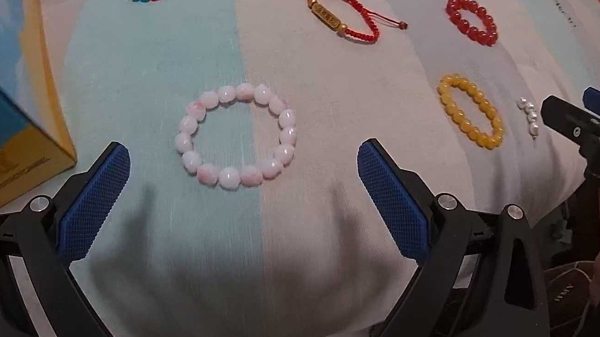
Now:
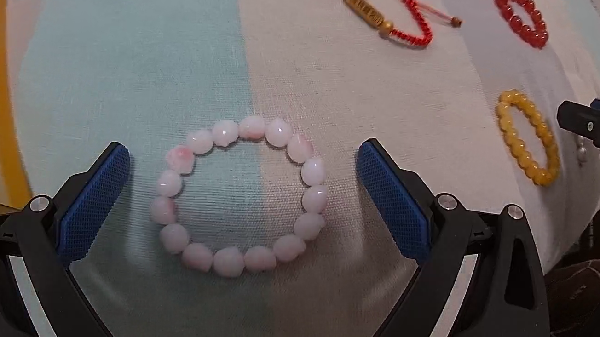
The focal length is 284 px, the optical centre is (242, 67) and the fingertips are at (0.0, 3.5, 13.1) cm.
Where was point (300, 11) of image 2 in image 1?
[280, 17]
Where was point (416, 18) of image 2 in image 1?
[367, 22]
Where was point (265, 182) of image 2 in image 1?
[254, 126]
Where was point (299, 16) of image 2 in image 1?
[279, 21]
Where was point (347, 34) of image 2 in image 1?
[314, 32]
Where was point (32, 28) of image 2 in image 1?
[71, 27]
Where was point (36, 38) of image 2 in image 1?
[76, 34]
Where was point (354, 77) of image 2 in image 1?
[317, 60]
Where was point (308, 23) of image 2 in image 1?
[285, 25]
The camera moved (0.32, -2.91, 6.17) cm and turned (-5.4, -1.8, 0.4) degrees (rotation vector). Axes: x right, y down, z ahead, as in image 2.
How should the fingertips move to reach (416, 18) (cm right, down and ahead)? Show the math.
In image 1: (367, 22)
Lens distortion: too large to triangulate
Estimated depth ≈ 15.5 cm
Right of the camera ≈ 11.1 cm
Down from the camera ≈ -3.2 cm
From the fingertips = (right, down, depth) − fingertips = (11.1, -3.2, 15.5) − (0.0, 3.5, 13.1) = (11.1, -6.7, 2.4) cm
Between the fingers? no
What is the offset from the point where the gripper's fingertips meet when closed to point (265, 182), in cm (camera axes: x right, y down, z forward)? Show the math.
In image 1: (254, 126)
Lens distortion: too large to triangulate
Estimated depth ≈ 11.2 cm
Right of the camera ≈ 1.0 cm
Down from the camera ≈ 4.8 cm
From the fingertips = (right, down, depth) − fingertips = (1.0, 4.8, 11.2) − (0.0, 3.5, 13.1) = (1.0, 1.3, -1.9) cm
Between the fingers? yes
